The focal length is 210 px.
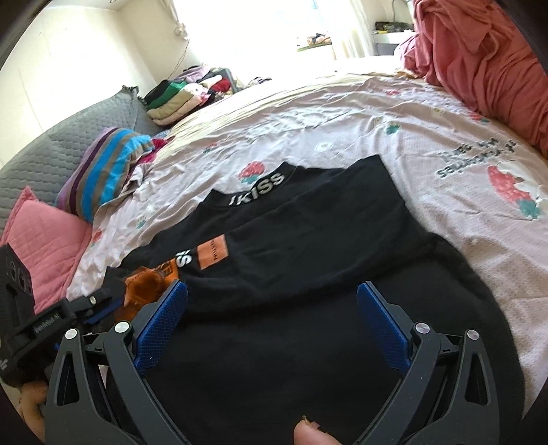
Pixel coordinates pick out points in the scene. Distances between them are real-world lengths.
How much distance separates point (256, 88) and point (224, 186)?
3.985 feet

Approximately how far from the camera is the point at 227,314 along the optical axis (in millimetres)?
190

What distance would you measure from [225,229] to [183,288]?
18.7cm

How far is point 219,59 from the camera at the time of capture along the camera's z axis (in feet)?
6.49

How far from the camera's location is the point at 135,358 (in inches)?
2.11

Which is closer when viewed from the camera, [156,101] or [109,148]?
[109,148]

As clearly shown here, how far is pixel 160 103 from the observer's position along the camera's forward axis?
4.722 feet

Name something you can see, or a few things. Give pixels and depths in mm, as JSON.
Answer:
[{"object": "black sweater", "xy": [308, 233], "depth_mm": 237}, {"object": "striped pillow", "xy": [106, 168], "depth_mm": 634}, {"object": "bed sheet", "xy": [427, 136], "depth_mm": 276}]

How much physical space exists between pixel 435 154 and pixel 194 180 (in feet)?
1.64

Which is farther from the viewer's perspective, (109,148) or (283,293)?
(109,148)

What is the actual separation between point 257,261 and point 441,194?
24.6 centimetres

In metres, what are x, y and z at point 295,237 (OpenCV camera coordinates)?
(0.026, 0.015, 0.240)

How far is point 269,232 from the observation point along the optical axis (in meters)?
0.26

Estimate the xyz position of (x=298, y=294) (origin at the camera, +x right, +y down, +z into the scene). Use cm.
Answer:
(2.3, 6.2, 17.9)

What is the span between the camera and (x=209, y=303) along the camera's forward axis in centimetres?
19.7

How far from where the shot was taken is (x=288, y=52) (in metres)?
1.99

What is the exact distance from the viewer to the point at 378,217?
20.3cm

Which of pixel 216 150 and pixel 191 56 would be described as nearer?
pixel 216 150
